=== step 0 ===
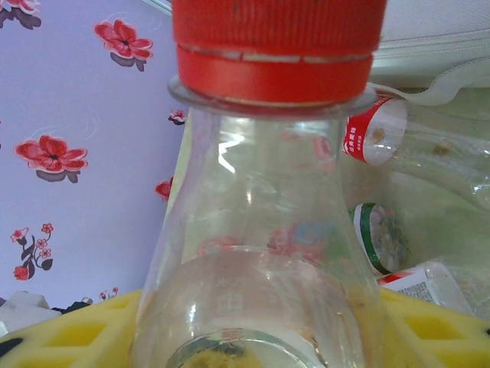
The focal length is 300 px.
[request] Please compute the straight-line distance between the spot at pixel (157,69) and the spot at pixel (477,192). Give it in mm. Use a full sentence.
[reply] As the crow flies, the spot at pixel (157,69) to the spot at pixel (477,192) is 638 mm.
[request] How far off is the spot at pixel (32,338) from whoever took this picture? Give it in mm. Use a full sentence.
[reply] From the viewpoint of this photo, the spot at pixel (32,338) is 63 mm away.
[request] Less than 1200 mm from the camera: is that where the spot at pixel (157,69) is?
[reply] Yes.
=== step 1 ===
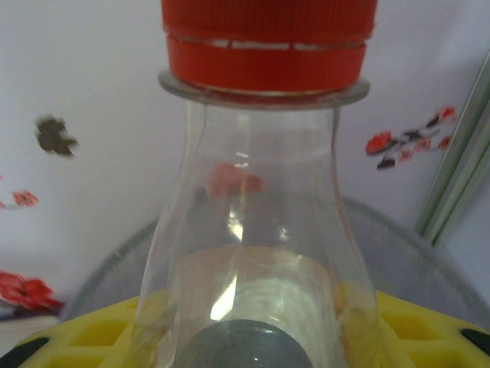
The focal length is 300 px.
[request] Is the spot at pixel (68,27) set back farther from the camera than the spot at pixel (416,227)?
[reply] No.
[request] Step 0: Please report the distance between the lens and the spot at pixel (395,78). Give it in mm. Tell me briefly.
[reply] The depth of the spot at pixel (395,78) is 255 mm.
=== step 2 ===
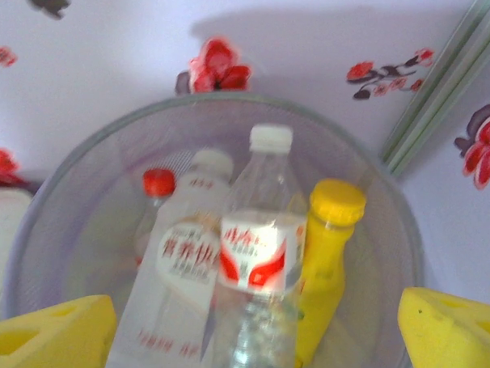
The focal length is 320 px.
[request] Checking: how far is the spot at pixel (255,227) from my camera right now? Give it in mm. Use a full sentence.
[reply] The spot at pixel (255,227) lies at roughly 215 mm from the camera.
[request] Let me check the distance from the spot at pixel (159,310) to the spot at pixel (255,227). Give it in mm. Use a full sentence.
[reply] The real-world distance between the spot at pixel (159,310) and the spot at pixel (255,227) is approximately 90 mm.
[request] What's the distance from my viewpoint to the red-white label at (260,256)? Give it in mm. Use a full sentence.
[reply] Measured from the camera, the red-white label at (260,256) is 216 mm away.
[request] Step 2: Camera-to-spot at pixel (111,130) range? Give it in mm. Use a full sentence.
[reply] The range from the camera to the spot at pixel (111,130) is 249 mm.
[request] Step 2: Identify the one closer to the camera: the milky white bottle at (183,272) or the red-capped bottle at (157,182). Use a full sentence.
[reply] Checking the milky white bottle at (183,272) against the red-capped bottle at (157,182), the one with less depth is the milky white bottle.
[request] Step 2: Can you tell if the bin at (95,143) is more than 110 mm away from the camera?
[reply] Yes.
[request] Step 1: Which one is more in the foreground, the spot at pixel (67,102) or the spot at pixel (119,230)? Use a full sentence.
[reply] Of the spot at pixel (67,102) and the spot at pixel (119,230), the shallower in depth is the spot at pixel (67,102).
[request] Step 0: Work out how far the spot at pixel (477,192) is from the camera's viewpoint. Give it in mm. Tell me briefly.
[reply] The spot at pixel (477,192) sits 236 mm from the camera.
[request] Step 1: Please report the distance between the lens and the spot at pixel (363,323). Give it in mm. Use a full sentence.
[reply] Seen from the camera, the spot at pixel (363,323) lies at a depth of 67 mm.
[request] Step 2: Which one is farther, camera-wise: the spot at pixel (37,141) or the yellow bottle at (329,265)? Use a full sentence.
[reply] Of the spot at pixel (37,141) and the yellow bottle at (329,265), the one with the larger depth is the spot at pixel (37,141).
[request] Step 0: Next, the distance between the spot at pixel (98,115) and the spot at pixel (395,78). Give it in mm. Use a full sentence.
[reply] The spot at pixel (98,115) and the spot at pixel (395,78) are 562 mm apart.
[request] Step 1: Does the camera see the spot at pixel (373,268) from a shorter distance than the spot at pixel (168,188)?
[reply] Yes.
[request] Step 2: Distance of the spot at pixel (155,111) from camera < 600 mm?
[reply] Yes.
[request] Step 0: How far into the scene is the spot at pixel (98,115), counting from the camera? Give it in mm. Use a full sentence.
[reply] From the lens, the spot at pixel (98,115) is about 609 mm away.
